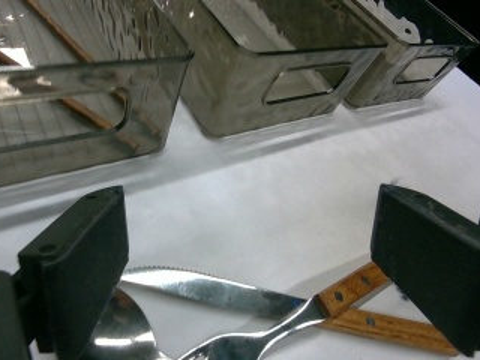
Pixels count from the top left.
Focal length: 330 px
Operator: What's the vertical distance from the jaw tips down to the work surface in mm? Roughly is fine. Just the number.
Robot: 84
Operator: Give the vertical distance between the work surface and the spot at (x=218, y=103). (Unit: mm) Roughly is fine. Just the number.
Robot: 33
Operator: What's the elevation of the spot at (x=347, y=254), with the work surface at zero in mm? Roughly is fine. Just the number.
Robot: 0
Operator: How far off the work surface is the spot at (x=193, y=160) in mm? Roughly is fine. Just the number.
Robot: 0
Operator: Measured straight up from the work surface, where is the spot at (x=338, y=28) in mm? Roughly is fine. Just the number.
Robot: 54
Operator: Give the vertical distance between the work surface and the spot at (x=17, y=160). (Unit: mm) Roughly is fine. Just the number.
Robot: 22
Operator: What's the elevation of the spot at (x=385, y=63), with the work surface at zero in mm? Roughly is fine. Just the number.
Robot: 55
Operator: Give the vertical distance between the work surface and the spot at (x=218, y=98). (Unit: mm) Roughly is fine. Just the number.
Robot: 37
